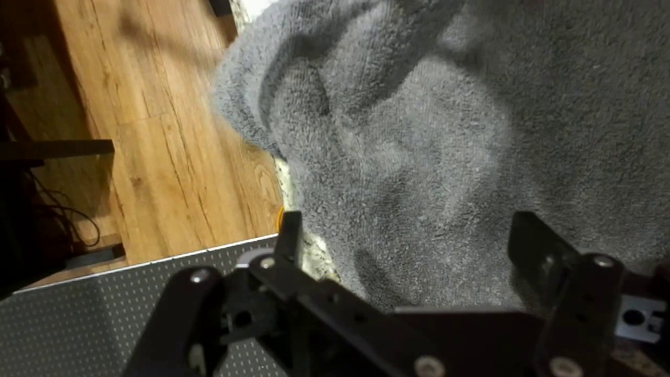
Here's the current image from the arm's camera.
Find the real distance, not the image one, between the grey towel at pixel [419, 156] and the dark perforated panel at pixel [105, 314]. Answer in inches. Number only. 51.7
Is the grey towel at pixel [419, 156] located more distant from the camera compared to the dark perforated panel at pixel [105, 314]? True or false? false
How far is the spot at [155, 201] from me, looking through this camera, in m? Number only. 1.173
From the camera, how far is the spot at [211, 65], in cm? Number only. 111.6
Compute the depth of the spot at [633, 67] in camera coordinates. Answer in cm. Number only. 21.6
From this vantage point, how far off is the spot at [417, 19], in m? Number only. 0.207
